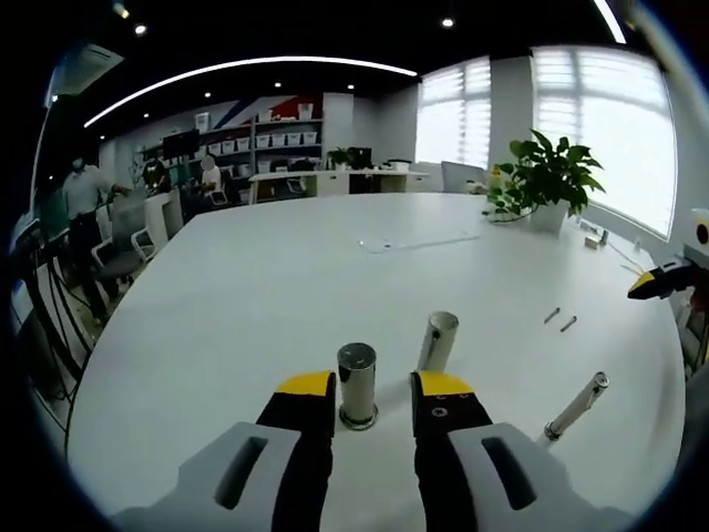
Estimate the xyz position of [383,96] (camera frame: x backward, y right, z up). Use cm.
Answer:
(-425.2, 31.8, 393.8)

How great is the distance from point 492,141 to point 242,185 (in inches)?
175.21

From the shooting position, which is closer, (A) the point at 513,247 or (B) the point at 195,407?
(B) the point at 195,407

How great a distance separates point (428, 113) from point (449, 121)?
1.883ft

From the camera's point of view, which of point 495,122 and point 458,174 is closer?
point 458,174

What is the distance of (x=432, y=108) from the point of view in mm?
3142

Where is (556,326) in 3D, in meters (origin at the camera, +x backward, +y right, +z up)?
(-0.218, 0.232, -0.068)

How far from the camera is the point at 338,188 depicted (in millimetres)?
2669

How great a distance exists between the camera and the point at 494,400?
145mm

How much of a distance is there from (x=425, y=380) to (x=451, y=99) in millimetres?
3948

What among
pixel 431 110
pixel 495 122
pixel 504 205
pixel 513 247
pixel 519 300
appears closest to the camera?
pixel 519 300

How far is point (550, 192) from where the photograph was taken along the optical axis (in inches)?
22.64

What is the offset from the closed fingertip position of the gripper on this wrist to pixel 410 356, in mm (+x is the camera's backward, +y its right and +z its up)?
(-78, 32, -15)

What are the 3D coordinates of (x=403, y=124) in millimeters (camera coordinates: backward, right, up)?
(-3907, 661, 2847)

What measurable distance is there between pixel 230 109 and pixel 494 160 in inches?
202.46

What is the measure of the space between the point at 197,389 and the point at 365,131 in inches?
220.26

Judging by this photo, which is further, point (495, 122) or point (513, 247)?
point (495, 122)

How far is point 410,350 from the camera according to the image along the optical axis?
7.85 inches

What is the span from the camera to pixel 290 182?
3.82m

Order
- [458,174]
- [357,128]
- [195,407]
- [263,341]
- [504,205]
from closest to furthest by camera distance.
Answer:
1. [195,407]
2. [263,341]
3. [504,205]
4. [458,174]
5. [357,128]

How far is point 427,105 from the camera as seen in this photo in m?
3.24

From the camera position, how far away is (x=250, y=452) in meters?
0.05

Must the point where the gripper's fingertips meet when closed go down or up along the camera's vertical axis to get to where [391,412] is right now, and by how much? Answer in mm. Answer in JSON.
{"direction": "down", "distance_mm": 41}

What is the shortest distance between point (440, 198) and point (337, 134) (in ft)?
14.54

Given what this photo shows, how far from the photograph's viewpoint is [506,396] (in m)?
0.15

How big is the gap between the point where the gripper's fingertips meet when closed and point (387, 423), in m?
0.05

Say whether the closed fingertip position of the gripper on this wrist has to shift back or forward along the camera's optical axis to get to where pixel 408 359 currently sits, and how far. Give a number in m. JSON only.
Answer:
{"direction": "forward", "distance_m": 0.074}
